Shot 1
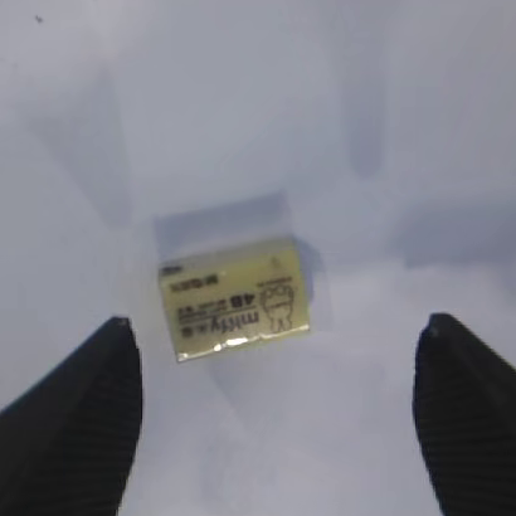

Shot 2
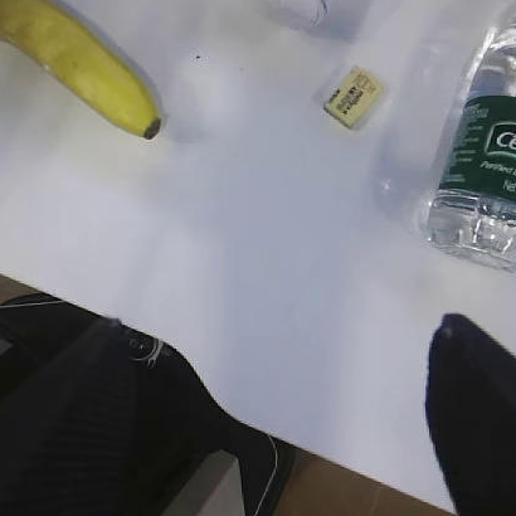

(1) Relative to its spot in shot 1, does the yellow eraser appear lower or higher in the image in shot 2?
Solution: higher
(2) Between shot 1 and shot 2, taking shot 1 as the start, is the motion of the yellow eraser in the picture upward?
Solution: yes
